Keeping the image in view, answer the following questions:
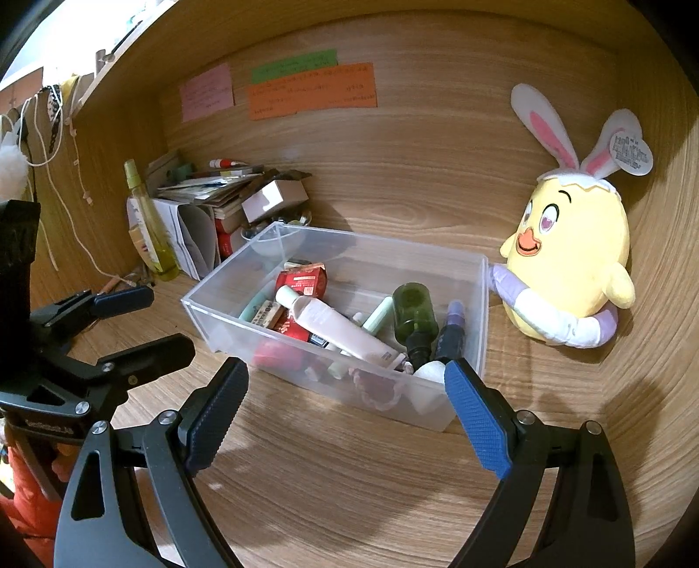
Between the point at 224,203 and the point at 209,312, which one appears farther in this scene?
the point at 224,203

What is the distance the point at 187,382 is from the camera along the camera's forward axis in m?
0.238

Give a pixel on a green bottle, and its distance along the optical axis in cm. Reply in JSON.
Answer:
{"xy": [415, 308], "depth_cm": 24.6}

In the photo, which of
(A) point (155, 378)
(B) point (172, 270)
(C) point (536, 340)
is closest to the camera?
(A) point (155, 378)

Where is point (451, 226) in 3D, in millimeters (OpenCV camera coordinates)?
(147, -88, 342)

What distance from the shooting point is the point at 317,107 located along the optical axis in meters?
0.308

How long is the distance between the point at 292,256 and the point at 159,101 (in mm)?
494

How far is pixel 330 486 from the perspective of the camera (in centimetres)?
16.0

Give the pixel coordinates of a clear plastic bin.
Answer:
(483,306)

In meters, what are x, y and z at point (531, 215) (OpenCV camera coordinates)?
(0.183, -0.073, 0.209)

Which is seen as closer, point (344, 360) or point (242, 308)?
point (344, 360)

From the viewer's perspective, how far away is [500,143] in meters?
0.248

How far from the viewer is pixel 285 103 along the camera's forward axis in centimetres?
31.8

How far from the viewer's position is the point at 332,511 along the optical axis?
0.473 feet

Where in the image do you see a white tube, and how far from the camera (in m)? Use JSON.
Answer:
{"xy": [341, 327], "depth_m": 0.248}

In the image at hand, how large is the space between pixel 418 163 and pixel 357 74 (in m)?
0.143

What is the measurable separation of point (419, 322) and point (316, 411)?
0.119 meters

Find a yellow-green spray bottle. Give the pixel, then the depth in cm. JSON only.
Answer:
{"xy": [149, 223], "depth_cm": 33.6}

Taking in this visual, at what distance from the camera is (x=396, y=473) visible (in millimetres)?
164

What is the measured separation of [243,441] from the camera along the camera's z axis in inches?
7.51

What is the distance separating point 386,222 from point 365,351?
8.59 inches
